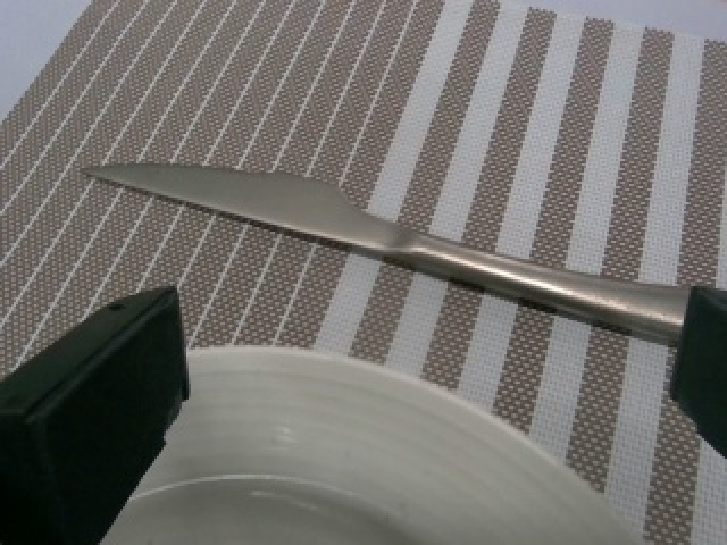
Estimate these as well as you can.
camera-to-surface at (169, 96) distance - 19.7 cm.
range to the surface at (221, 110) - 19.2 cm.
distance camera to the surface at (226, 237) - 17.0 cm.
the surface at (575, 169) distance from lens - 16.7 cm.
estimated depth of the surface at (535, 98) - 17.9 cm.
spatial distance the surface at (437, 146) to the surface at (169, 96) - 10.8 cm.
